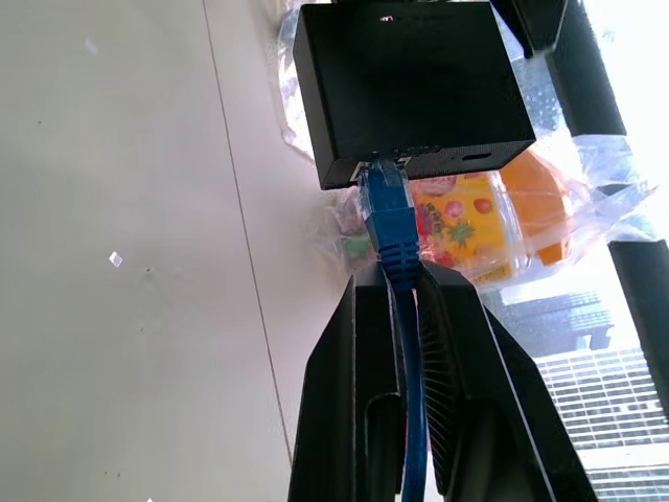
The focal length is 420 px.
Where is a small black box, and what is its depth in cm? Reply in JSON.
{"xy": [410, 83], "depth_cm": 9.7}
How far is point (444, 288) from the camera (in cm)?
7.8
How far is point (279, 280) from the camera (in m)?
0.327
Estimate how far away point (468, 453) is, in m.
0.063
